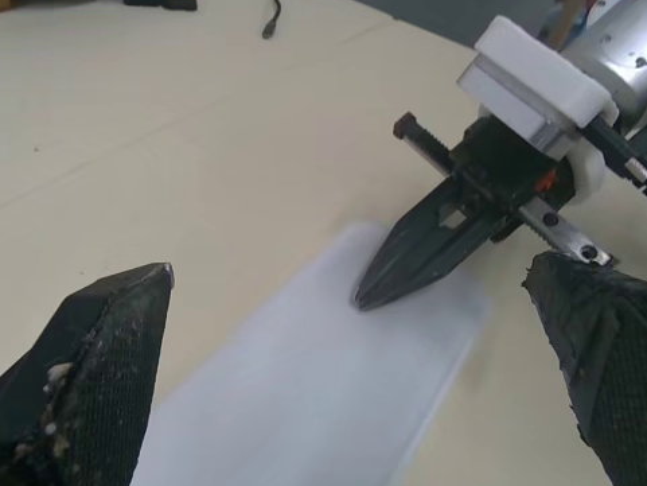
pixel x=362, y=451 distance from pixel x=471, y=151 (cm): 14
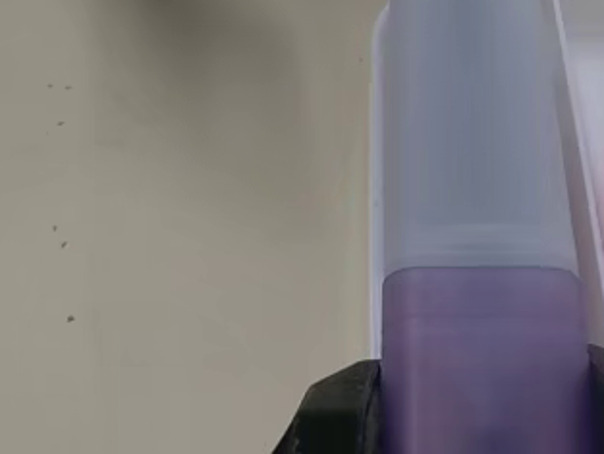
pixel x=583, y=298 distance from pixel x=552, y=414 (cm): 2
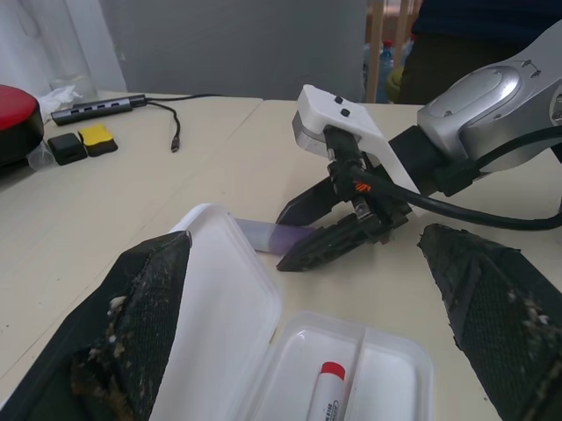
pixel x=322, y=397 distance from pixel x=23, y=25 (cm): 64
